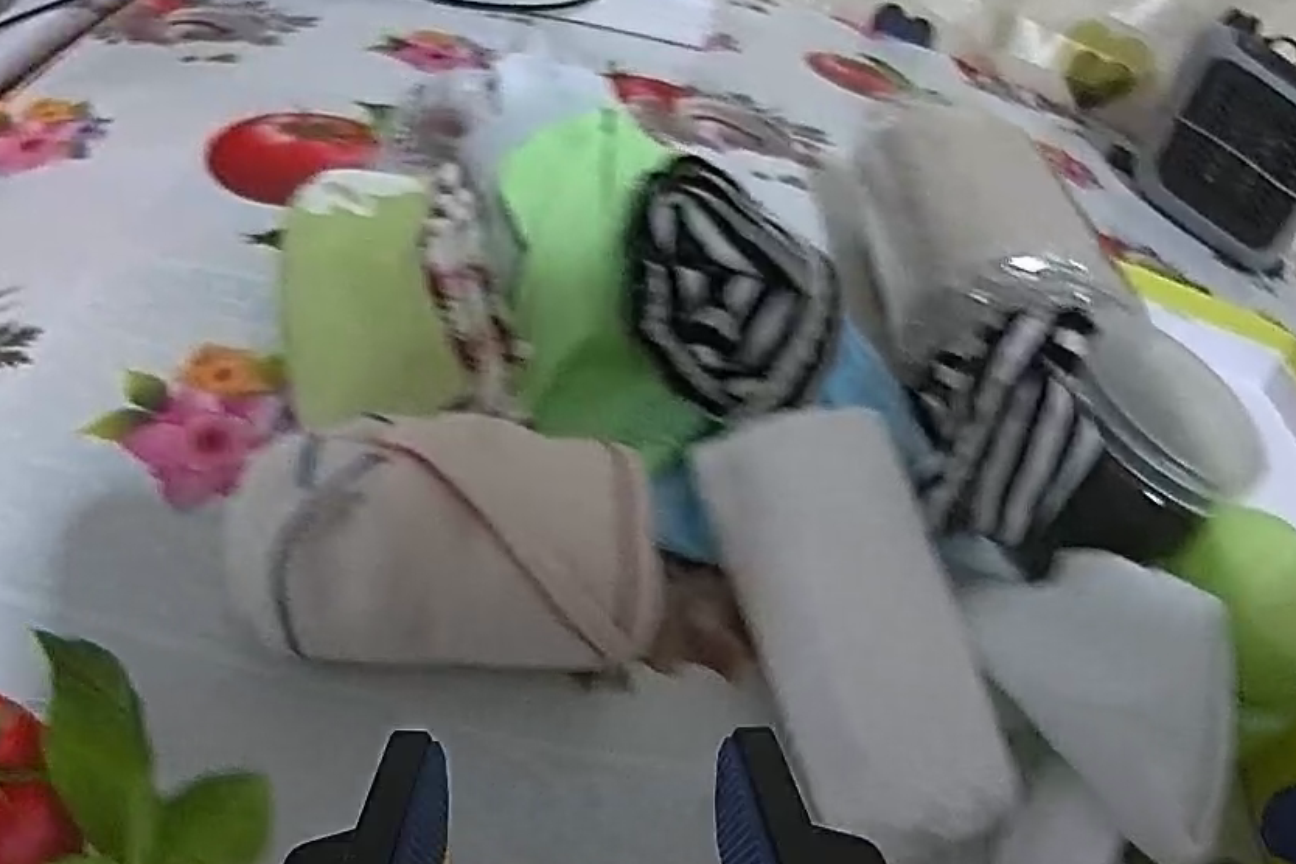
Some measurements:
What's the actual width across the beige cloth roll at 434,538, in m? Probably around 0.046 m.
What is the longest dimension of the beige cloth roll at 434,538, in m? It comes to about 0.077 m.
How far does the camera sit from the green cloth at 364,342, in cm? Maybe 21.1 cm.
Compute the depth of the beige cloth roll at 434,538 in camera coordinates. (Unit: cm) The camera is 16.3 cm from the beige cloth roll at 434,538.
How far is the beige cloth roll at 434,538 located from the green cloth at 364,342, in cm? approx 6.8 cm
